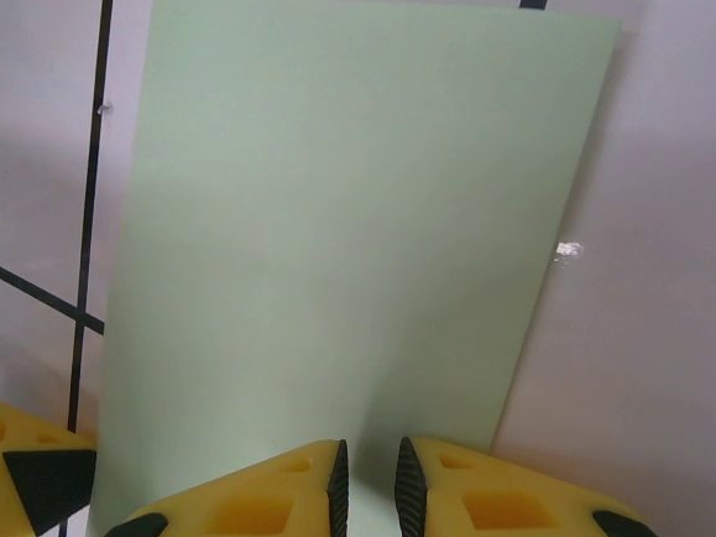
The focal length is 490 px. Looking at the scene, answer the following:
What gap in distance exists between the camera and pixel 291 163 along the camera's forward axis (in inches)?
3.84

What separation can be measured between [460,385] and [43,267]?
0.125 meters

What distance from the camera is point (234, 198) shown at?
0.105 metres

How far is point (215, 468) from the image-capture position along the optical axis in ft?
0.383

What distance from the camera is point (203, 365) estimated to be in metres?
0.115

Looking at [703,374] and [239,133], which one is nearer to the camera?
[703,374]

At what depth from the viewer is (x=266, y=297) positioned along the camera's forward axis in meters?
0.104

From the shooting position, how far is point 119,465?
13.5 centimetres

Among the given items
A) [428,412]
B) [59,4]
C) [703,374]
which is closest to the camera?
[703,374]

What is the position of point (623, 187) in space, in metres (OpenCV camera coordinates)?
(0.039, -0.012, 0.071)

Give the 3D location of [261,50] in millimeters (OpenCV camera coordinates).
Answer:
(-19, -44, 99)

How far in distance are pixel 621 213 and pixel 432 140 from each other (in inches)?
1.27

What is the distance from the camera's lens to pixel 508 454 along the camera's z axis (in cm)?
8.3

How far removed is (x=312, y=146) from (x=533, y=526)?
0.074m

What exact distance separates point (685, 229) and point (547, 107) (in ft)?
0.088

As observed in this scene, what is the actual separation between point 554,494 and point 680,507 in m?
0.022

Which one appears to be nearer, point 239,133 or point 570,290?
point 570,290

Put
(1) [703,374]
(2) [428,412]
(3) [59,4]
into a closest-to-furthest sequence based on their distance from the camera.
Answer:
(1) [703,374] < (2) [428,412] < (3) [59,4]

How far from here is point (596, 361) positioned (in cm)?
7.5

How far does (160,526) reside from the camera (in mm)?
61

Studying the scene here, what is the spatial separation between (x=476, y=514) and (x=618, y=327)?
35 mm

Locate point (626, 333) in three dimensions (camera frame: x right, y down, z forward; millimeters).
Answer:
(41, 10, 73)
